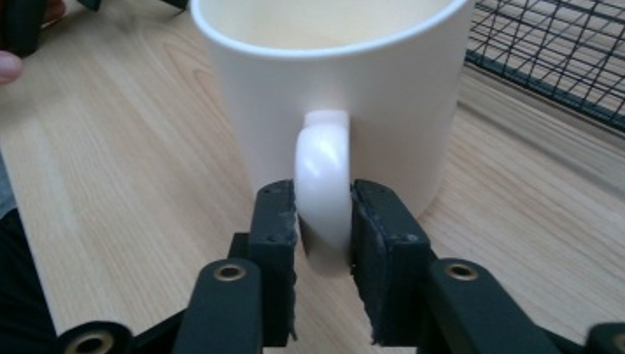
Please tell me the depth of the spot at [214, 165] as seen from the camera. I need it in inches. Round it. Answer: 8 in
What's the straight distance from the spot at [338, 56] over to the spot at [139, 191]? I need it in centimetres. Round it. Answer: 15 cm
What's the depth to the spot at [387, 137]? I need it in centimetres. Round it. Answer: 10 cm
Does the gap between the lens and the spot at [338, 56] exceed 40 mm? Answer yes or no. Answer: yes
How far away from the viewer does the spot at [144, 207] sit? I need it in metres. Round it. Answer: 0.18 m
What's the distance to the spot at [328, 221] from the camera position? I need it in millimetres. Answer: 79 mm
